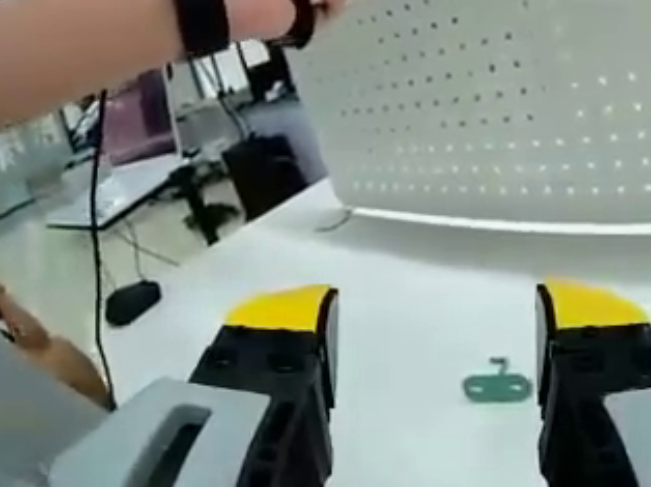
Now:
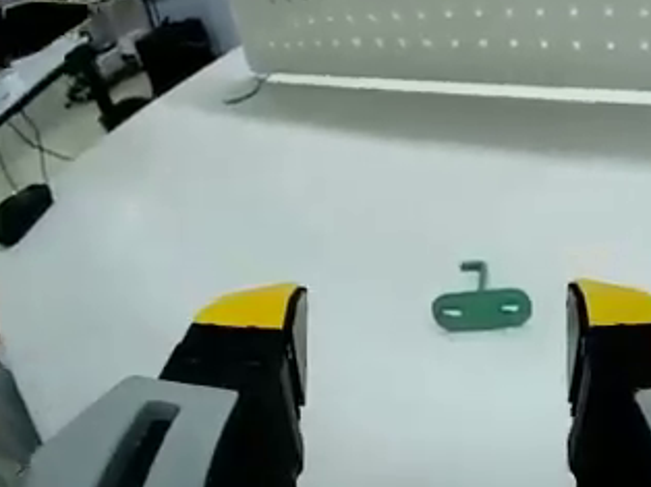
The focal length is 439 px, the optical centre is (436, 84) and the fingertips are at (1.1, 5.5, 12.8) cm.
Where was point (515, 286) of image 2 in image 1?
[527, 374]
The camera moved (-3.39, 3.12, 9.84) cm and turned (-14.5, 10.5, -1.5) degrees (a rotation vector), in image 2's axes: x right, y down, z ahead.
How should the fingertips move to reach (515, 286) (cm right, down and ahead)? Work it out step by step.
Same point in image 1: (527, 374)
Lens distortion: too large to triangulate
Depth by eye ≈ 19.9 cm
Right of the camera ≈ 3.9 cm
Down from the camera ≈ 10.1 cm
Offset = (right, down, depth) − fingertips = (3.9, 10.1, 19.9) − (1.1, 5.5, 12.8) = (2.8, 4.6, 7.1) cm
If I closed now, would that point be between the fingertips? no
